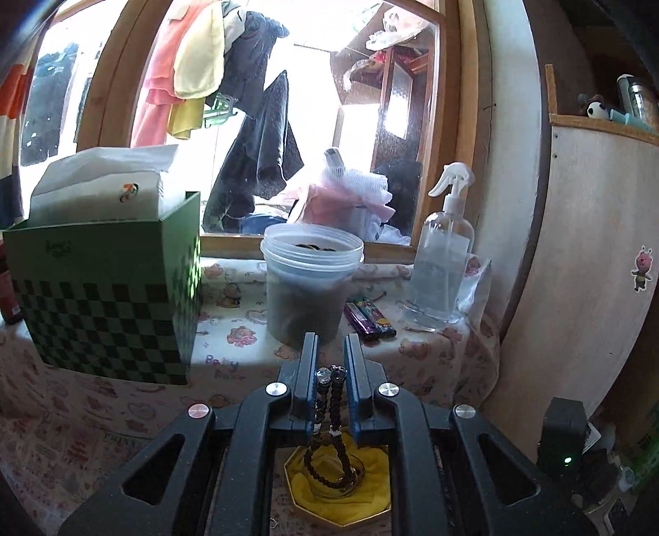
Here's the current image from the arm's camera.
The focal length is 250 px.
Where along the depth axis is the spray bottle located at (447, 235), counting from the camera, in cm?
28.7
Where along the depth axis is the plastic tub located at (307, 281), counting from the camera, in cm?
21.6
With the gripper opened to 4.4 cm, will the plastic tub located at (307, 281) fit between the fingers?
nope
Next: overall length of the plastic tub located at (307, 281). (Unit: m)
0.127
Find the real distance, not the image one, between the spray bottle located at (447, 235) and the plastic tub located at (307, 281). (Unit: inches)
7.4
